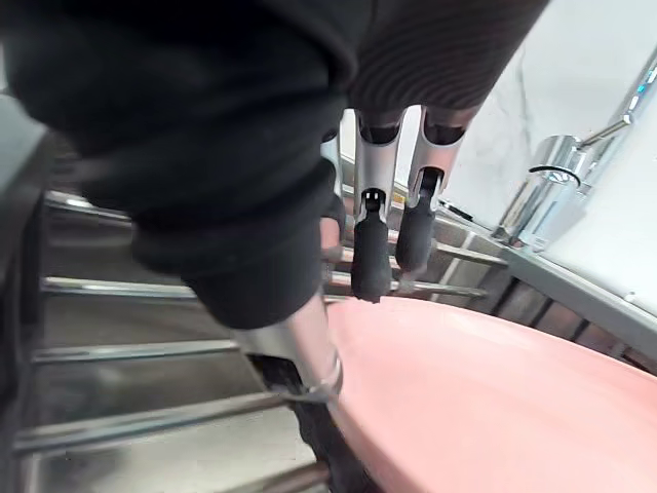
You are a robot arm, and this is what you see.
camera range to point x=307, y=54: 4 cm.
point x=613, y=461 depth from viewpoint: 13 cm.
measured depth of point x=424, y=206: 14 cm.
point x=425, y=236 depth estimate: 14 cm.
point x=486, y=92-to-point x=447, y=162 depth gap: 4 cm.
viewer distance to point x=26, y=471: 8 cm.
